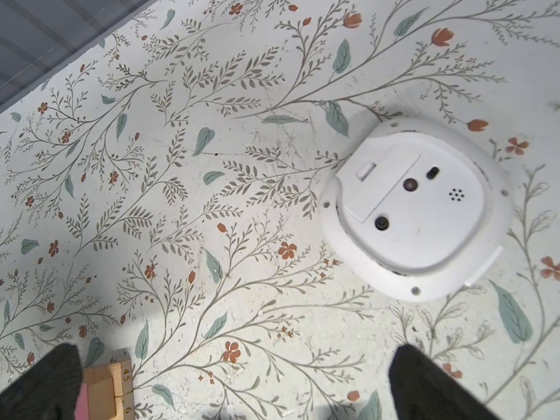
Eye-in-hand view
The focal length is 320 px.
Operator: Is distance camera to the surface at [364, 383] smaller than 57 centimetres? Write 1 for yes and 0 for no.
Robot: 1
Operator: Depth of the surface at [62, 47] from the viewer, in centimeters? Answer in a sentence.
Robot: The depth at the surface at [62, 47] is 41.4 centimetres.
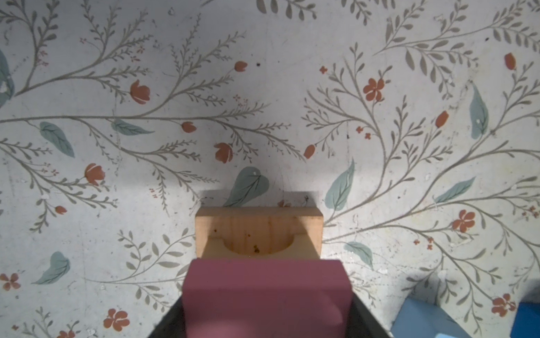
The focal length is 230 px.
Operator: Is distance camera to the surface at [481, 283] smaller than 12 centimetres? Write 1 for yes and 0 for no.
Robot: 0
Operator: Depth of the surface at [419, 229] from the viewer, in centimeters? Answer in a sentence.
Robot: The depth at the surface at [419, 229] is 16.1 centimetres.
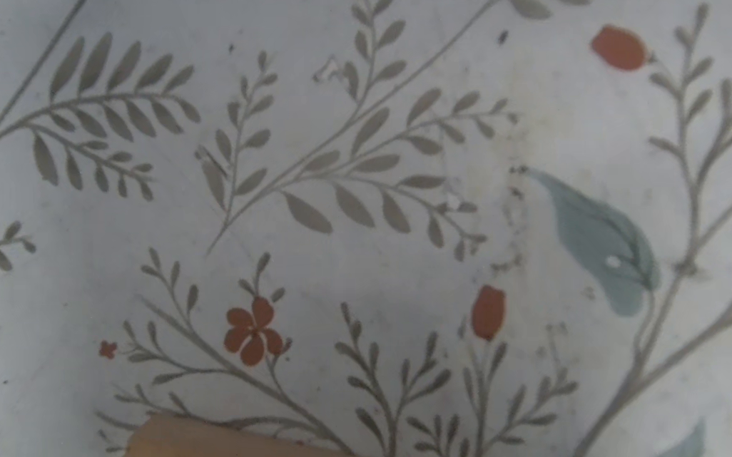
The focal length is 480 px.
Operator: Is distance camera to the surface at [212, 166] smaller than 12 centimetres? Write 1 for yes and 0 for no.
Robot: 1
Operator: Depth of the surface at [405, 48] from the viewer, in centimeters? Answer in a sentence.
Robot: The depth at the surface at [405, 48] is 9.7 centimetres.
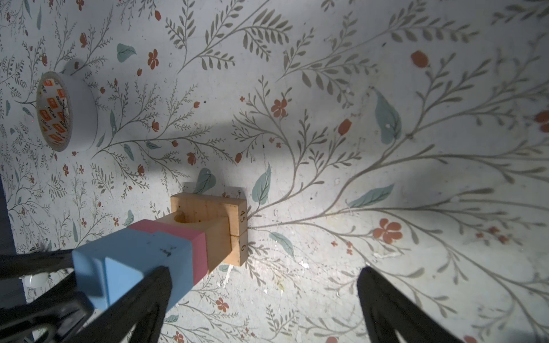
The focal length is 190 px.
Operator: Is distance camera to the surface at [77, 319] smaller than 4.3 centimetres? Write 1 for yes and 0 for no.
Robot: 0
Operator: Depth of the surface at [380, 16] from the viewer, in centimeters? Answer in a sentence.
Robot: The depth at the surface at [380, 16] is 11.3 centimetres.
